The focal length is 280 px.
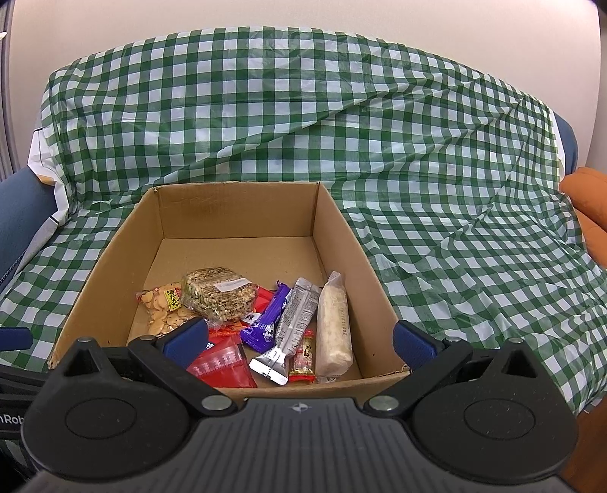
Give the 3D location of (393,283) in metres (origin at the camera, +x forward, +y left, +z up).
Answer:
(0.455, -0.156, -0.048)

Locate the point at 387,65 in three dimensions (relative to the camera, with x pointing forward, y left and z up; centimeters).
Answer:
(59.4, -22.8, 49.5)

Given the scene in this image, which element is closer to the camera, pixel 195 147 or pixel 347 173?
pixel 195 147

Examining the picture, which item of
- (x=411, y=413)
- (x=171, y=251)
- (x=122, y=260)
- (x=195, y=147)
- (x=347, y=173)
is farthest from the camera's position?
(x=347, y=173)

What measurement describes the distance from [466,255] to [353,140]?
1.241 feet

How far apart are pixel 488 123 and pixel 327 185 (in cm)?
57.3

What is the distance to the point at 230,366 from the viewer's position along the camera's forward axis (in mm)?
251

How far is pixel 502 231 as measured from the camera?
649mm

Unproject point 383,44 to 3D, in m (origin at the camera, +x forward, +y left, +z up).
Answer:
(0.581, -0.223, 0.564)

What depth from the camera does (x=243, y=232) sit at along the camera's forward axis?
0.484 metres

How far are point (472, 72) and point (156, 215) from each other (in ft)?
3.127

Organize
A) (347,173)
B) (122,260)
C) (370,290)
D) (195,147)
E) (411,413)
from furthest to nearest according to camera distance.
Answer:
1. (347,173)
2. (195,147)
3. (122,260)
4. (370,290)
5. (411,413)

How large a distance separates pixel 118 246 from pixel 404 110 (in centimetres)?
69.8

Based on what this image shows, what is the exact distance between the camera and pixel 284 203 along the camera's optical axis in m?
0.461

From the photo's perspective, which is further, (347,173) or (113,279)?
(347,173)

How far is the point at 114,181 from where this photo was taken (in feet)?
1.929

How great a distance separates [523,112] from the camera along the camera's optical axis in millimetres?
684

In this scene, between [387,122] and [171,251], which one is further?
[387,122]

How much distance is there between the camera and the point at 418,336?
104 mm

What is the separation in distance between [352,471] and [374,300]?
22.8 centimetres

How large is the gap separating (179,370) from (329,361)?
0.678 ft

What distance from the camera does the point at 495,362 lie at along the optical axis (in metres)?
0.064

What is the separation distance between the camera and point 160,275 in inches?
15.52
